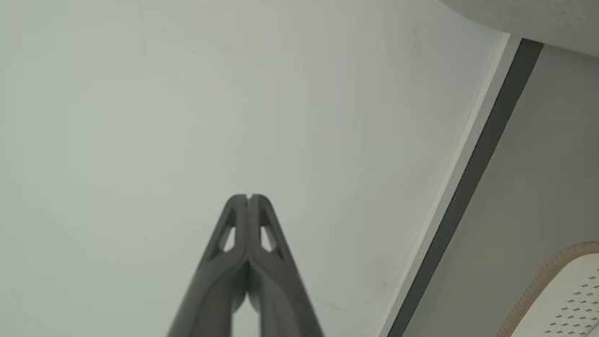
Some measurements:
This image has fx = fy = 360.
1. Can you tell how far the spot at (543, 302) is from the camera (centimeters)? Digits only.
40.5
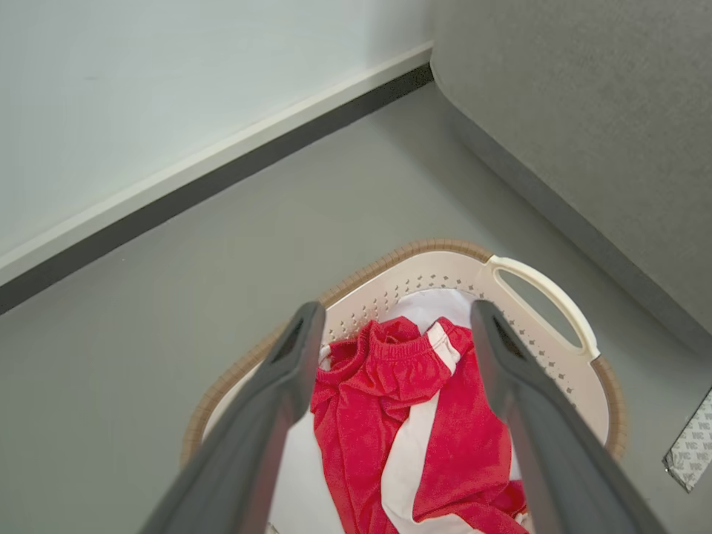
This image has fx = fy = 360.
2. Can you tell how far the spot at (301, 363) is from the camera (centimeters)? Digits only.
8.5
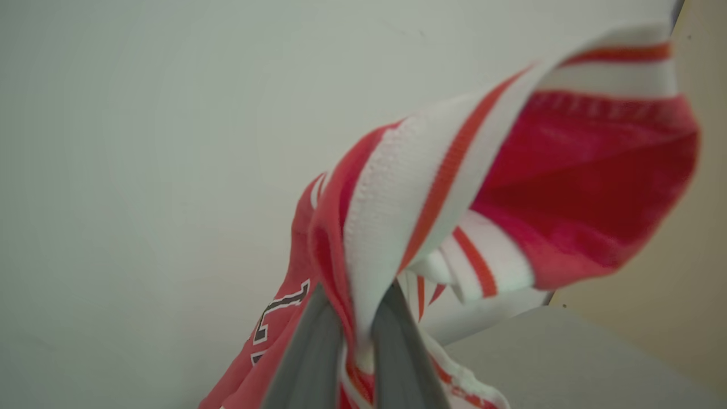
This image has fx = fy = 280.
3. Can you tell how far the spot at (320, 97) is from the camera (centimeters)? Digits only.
29.9
